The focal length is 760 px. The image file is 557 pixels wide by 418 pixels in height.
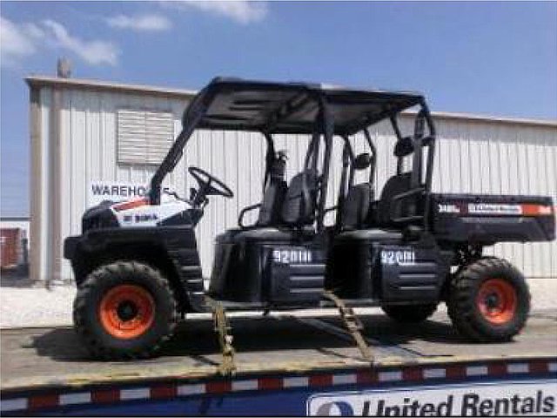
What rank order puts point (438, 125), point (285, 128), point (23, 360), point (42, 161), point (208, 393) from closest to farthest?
point (208, 393), point (23, 360), point (285, 128), point (42, 161), point (438, 125)

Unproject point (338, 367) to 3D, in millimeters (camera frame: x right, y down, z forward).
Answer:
(368, 961, 4637)

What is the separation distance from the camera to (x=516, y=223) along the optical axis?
678cm

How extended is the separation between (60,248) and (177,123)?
3620 mm

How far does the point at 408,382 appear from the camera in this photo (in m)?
4.73

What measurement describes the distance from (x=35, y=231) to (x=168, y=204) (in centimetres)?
1019

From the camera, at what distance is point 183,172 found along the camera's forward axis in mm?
16391

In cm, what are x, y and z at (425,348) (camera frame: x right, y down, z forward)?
(112, 107, 583)

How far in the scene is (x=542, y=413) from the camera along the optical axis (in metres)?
4.89

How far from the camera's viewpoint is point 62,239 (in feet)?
50.4

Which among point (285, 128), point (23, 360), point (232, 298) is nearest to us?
point (23, 360)

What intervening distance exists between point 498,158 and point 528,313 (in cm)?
1342

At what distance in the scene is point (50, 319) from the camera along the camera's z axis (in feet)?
41.1

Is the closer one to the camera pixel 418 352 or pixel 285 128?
pixel 418 352

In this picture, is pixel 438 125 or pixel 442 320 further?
pixel 438 125

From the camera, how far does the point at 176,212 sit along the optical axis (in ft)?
19.7

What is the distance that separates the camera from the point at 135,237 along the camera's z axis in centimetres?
580

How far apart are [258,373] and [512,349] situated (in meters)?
2.29

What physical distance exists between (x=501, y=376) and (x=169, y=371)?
214cm

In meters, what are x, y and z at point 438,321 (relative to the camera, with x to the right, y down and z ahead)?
(1.66, 1.17, 7.94)

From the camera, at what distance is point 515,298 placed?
668 centimetres

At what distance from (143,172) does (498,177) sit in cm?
911

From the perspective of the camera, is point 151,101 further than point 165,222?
Yes
